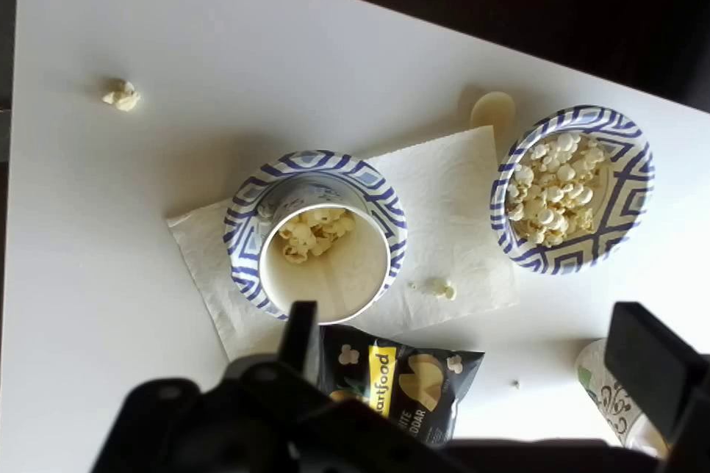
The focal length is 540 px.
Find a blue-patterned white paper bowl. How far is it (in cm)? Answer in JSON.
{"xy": [618, 201], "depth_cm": 48.9}
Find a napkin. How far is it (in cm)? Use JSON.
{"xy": [439, 172], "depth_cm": 47.0}
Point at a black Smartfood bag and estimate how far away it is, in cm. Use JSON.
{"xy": [406, 380], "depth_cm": 51.7}
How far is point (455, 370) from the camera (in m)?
0.525
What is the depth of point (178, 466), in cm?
9.0
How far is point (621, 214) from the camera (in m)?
0.488
